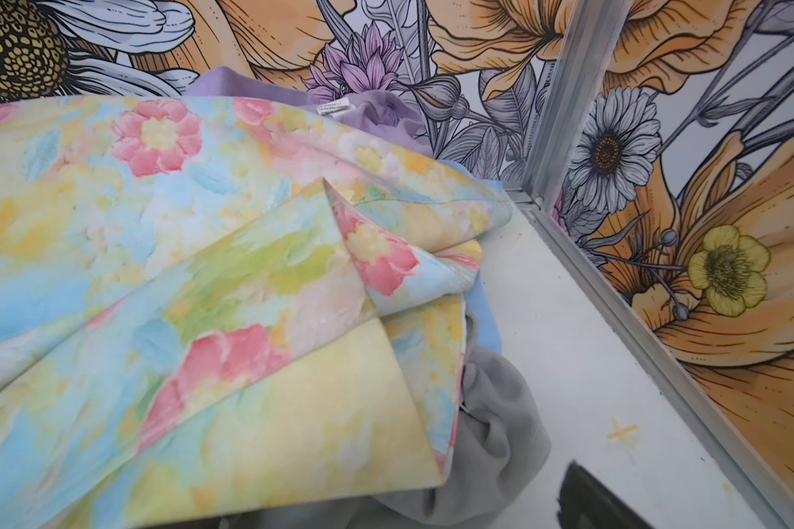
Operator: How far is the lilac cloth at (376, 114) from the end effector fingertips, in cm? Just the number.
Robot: 28.9
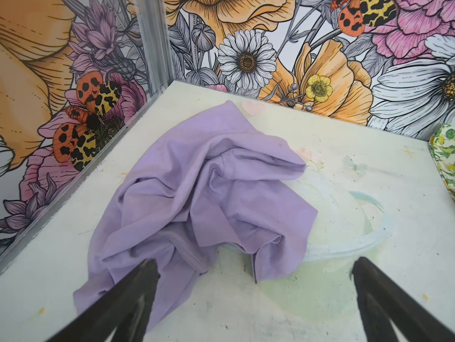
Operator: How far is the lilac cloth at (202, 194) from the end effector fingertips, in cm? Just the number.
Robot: 13.4
